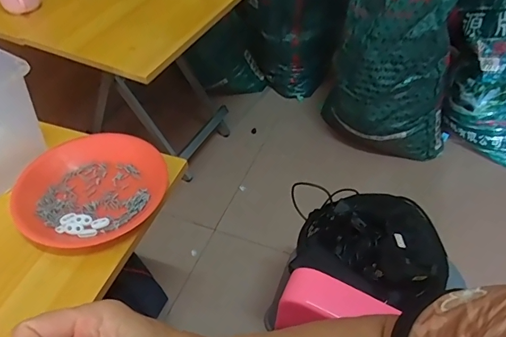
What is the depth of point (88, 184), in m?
0.54
